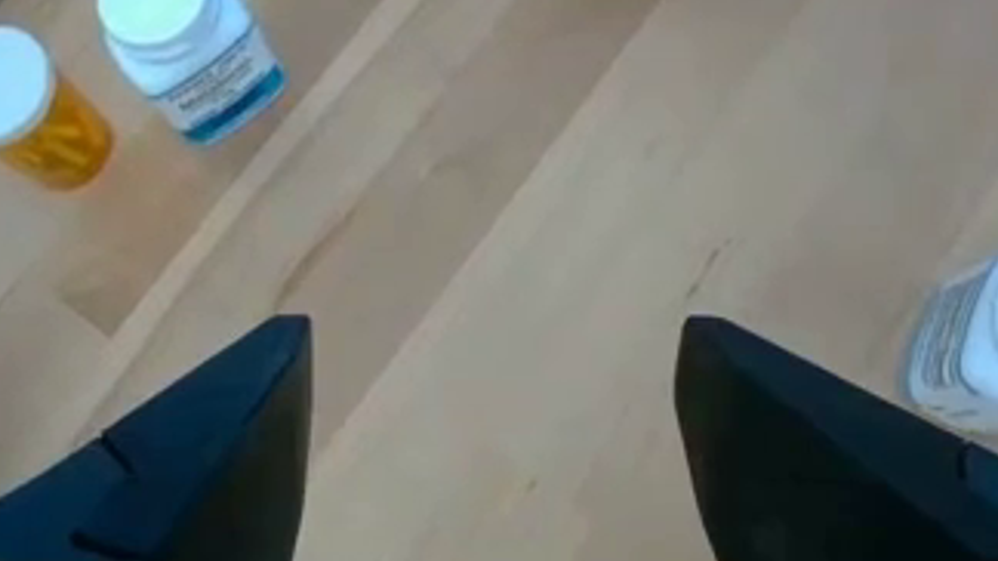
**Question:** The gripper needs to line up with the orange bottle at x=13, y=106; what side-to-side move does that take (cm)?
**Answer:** left 14.8 centimeters

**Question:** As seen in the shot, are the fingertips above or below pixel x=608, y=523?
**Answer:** above

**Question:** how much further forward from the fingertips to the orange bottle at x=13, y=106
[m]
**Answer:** around 0.244 meters

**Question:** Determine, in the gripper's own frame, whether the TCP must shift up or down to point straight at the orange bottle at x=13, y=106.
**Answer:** down

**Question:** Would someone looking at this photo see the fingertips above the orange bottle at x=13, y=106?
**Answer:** no

